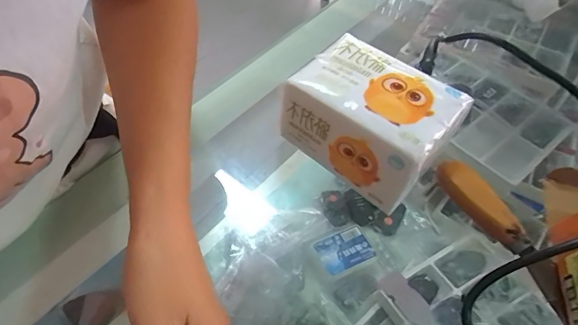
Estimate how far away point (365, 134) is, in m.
0.280
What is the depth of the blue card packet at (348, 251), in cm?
58.7
